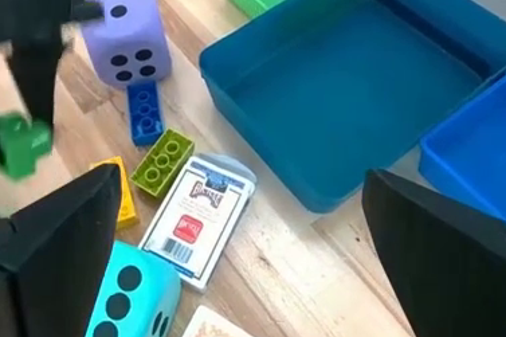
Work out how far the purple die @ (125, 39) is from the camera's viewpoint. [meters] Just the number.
0.419
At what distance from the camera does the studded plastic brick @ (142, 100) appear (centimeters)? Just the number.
45.4
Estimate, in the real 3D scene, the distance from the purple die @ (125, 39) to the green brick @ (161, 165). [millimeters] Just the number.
126
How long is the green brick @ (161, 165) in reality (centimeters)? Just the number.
6.3
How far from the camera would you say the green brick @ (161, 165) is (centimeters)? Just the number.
41.8
